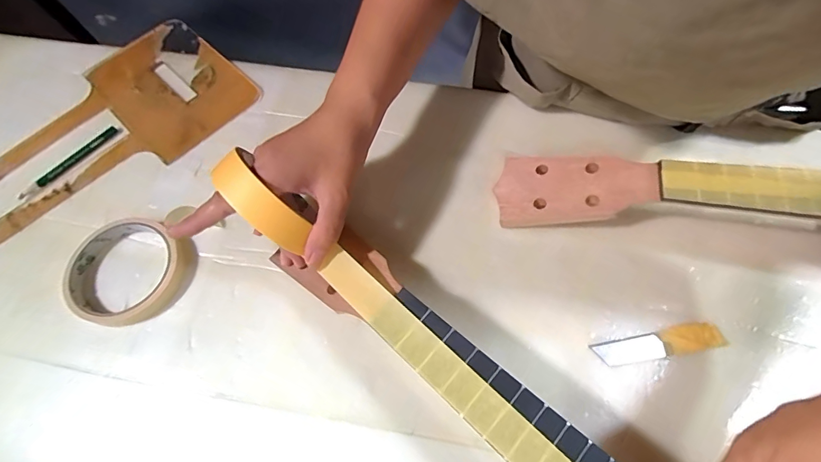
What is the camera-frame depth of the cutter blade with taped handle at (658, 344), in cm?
32.2
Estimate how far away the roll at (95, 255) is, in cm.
35.4
